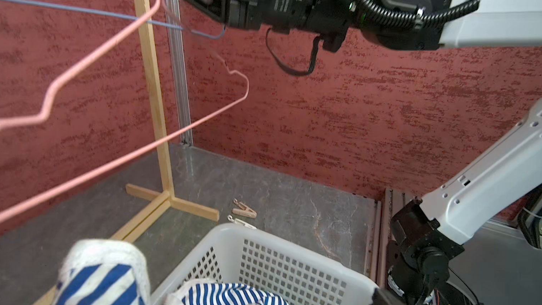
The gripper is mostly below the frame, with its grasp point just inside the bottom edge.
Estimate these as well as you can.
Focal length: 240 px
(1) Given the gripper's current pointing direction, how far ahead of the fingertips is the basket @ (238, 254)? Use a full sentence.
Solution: The fingertips would come level with the basket @ (238, 254) after a forward move of 234 mm.
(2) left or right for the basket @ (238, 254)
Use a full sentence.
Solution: The side of the gripper that the basket @ (238, 254) is on is the left.
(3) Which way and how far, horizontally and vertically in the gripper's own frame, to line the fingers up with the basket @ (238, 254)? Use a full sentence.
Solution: The alignment correction needed for the basket @ (238, 254) in the gripper's own frame is 22 mm to the left and 217 mm down.
